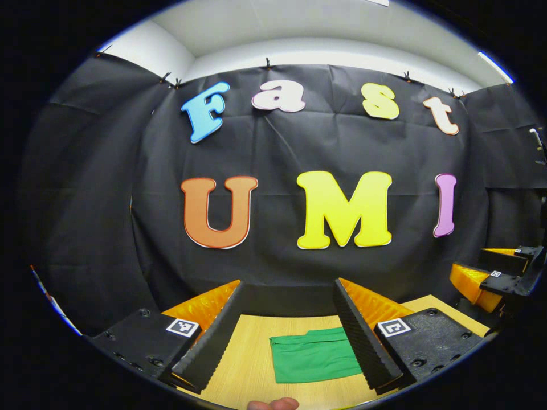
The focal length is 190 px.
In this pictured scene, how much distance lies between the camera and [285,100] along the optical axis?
65.8cm

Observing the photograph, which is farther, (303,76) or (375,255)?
(303,76)

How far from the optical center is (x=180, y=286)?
2.088ft

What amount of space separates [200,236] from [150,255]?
10.92 inches

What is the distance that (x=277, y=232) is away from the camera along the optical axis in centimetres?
60.6

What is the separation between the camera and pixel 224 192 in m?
0.652

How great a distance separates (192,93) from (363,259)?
3.890ft

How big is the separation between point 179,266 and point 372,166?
2.805ft

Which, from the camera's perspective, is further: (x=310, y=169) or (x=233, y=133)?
(x=233, y=133)

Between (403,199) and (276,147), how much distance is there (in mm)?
511

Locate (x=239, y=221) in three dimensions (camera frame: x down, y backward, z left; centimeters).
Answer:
(6.4, -63.2, 12.2)

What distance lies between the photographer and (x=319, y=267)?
567 millimetres

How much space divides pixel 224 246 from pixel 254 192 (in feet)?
0.808

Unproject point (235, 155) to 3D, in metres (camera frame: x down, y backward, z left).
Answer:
(-0.215, -0.663, 0.150)

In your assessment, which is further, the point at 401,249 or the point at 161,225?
the point at 161,225

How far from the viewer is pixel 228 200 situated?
64.8 cm

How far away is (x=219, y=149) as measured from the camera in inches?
26.50

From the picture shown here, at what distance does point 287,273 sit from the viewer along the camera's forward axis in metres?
0.589

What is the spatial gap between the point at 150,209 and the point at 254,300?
572 millimetres

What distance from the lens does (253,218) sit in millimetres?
626

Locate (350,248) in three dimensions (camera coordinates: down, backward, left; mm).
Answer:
(167, -553, -253)
